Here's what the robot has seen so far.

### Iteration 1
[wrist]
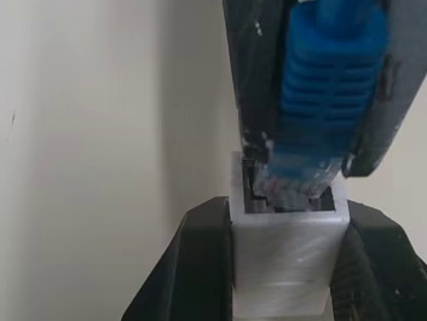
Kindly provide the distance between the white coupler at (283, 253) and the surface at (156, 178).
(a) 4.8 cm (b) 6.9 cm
a
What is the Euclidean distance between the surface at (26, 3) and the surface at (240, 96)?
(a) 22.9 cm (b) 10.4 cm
b
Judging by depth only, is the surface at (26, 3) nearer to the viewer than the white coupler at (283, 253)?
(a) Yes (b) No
b

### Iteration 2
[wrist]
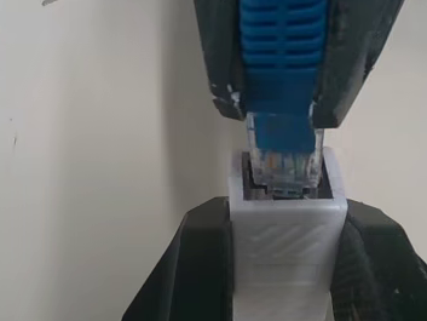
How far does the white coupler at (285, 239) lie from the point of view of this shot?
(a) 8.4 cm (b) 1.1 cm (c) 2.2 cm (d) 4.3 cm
a
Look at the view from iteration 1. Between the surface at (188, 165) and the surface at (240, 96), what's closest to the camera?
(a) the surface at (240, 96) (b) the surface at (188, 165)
a
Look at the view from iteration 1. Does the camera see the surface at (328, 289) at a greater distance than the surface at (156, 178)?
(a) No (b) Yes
a
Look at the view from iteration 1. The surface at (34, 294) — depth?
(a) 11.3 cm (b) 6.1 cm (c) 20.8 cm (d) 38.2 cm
a
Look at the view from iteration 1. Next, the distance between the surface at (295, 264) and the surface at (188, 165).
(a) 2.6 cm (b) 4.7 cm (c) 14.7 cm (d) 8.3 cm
b
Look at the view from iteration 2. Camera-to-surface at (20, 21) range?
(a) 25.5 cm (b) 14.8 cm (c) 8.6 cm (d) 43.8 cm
b
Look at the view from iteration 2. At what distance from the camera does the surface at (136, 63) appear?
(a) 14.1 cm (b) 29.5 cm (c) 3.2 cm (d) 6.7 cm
a
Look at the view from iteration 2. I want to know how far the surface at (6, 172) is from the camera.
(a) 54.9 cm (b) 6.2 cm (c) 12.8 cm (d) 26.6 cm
c
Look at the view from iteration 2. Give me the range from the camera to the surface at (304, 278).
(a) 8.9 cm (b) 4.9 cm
a
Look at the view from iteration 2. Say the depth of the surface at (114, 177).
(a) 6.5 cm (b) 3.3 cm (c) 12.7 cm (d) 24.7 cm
c
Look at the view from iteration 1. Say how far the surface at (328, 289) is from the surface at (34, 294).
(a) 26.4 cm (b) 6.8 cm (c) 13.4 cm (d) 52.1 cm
b
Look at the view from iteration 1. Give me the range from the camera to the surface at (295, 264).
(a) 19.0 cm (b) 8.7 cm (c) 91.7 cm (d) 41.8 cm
b
